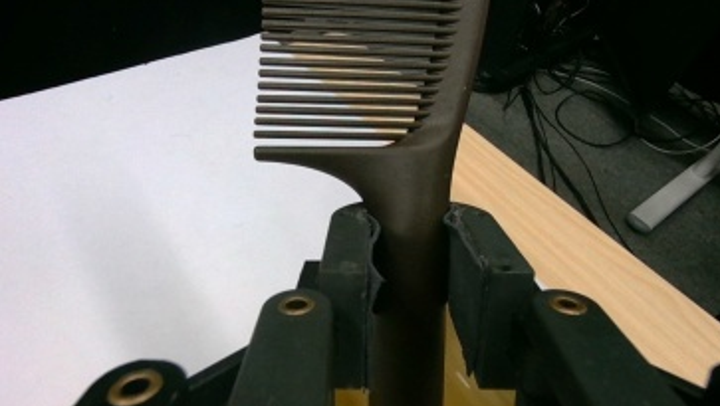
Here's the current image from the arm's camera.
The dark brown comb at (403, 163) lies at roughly 9.5 cm from the camera.
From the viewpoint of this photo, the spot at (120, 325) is 23.3 cm away.
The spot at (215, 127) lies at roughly 34.2 cm from the camera.
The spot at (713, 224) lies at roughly 122.7 cm from the camera.
